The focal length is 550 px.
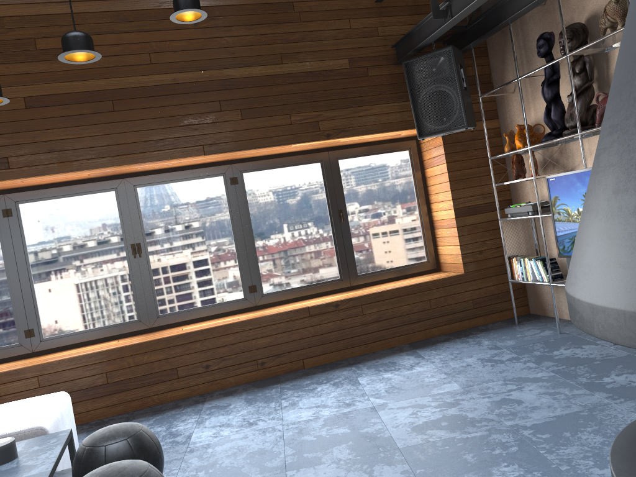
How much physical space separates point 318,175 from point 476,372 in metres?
2.42

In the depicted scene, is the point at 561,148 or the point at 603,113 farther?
the point at 561,148

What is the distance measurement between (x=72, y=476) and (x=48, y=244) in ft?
9.02

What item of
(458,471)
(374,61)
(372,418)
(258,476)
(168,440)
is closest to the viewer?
(458,471)

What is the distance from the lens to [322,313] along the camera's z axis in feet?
16.0

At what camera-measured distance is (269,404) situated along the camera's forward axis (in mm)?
4009

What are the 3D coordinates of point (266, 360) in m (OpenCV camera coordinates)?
(-0.44, 1.06, 4.72)

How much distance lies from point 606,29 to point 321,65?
2261mm

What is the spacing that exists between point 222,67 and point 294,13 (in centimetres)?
83

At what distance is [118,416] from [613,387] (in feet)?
11.6

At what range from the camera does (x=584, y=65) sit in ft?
13.5

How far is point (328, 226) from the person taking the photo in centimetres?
540

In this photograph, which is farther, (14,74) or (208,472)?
(14,74)

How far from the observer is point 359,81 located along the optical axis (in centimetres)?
502

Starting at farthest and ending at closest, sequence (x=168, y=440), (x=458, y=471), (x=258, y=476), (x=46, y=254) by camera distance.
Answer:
(x=46, y=254) > (x=168, y=440) > (x=258, y=476) > (x=458, y=471)

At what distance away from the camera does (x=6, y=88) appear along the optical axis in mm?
4214

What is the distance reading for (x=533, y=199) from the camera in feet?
16.9

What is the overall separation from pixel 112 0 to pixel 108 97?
78 cm

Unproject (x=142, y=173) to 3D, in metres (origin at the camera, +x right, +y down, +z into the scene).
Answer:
(-1.57, -0.57, 4.92)

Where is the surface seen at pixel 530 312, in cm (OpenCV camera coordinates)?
(211, 74, 547)

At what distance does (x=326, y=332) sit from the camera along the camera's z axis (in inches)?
192

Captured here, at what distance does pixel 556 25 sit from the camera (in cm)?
451
